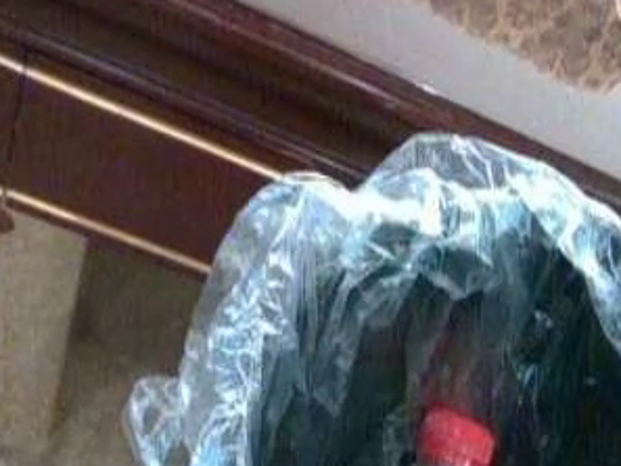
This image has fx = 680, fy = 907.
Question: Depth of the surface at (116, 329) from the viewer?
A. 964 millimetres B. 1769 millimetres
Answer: A.

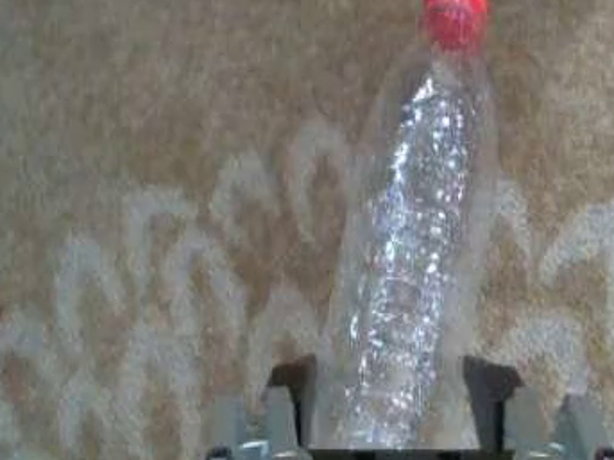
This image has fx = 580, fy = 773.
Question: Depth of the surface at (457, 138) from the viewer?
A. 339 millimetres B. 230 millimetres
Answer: B.

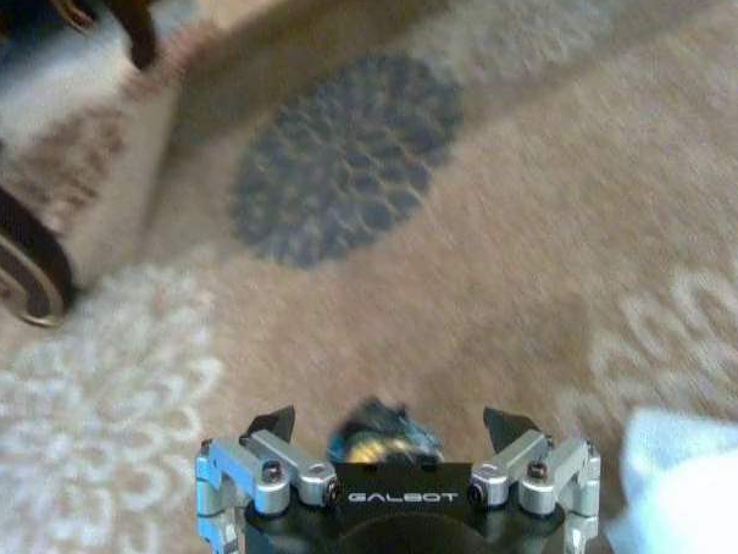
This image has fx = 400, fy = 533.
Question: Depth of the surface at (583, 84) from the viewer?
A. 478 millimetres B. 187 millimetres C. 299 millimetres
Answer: A.

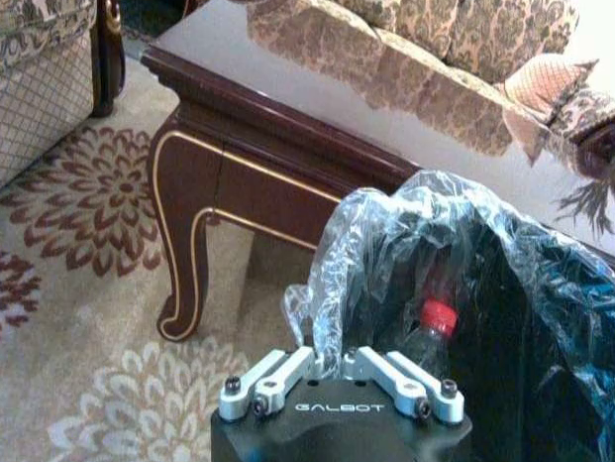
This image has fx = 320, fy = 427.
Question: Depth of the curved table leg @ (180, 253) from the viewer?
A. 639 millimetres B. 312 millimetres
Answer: A.

